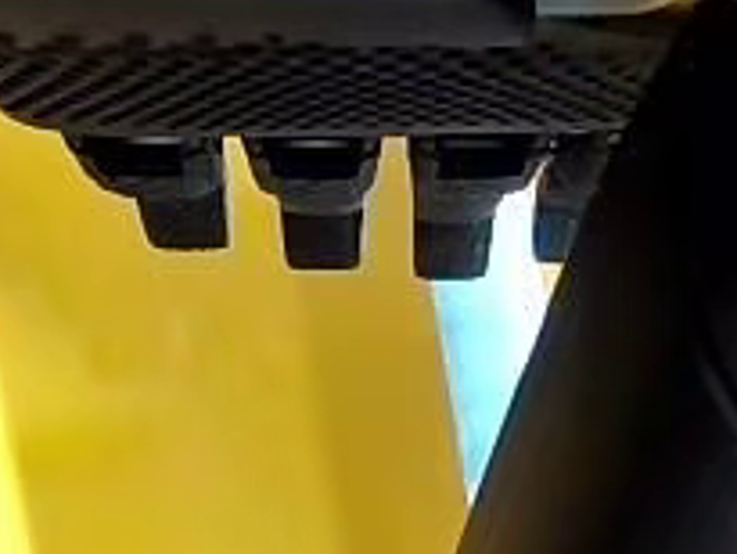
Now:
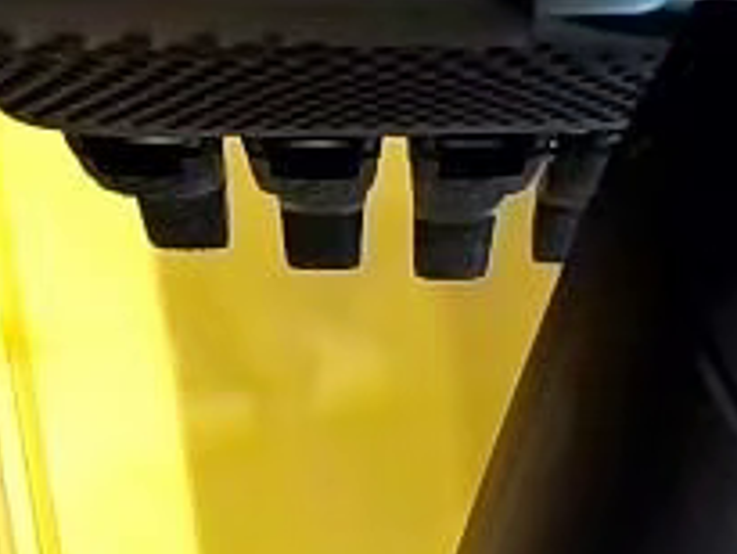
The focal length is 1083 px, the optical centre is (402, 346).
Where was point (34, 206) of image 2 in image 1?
out of view
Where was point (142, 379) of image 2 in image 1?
out of view
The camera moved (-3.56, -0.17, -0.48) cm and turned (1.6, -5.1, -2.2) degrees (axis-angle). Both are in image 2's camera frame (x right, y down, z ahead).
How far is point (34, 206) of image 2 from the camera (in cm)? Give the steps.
In image 1: out of view, so can't triangulate
Depth ≈ 46.8 cm
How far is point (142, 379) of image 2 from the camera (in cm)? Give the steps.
In image 1: out of view, so can't triangulate
Depth ≈ 49.6 cm
